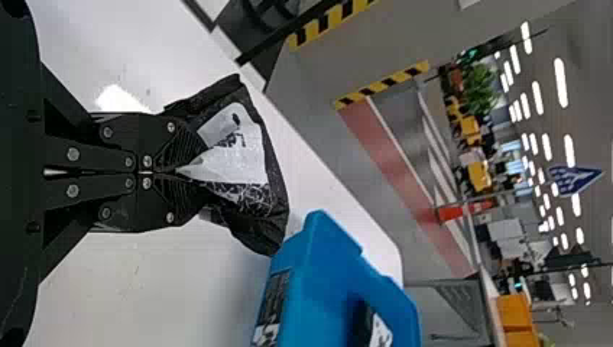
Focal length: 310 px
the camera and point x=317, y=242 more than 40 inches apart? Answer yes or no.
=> no
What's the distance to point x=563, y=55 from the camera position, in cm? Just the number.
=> 556.7
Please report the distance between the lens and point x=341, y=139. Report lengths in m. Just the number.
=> 2.616
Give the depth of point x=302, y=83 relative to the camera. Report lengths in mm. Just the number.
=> 2316
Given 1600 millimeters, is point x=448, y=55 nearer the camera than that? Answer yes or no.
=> no
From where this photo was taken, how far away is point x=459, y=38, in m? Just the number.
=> 2.087
